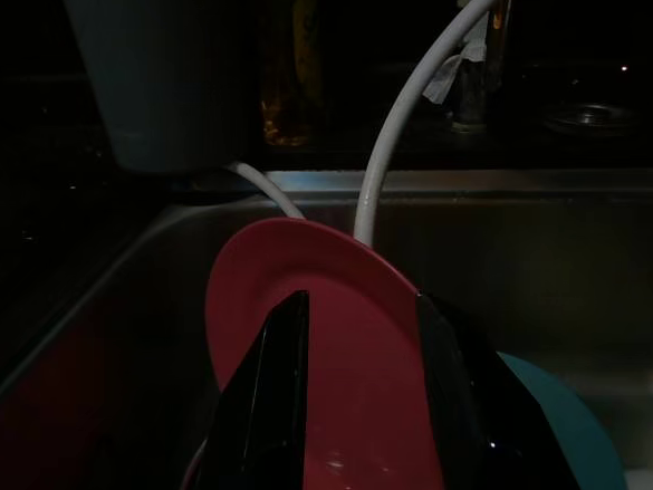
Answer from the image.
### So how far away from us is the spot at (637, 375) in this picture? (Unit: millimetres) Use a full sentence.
In camera coordinates, the spot at (637, 375) has a depth of 384 mm.

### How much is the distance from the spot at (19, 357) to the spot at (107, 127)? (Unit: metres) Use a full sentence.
The real-world distance between the spot at (19, 357) and the spot at (107, 127) is approximately 0.192 m.

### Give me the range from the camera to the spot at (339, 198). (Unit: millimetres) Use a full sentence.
The spot at (339, 198) appears at a camera distance of 354 mm.

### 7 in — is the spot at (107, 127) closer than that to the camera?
No

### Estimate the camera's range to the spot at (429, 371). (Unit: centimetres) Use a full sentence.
From the lens, the spot at (429, 371) is about 9.4 cm away.

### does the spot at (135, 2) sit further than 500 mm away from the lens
No

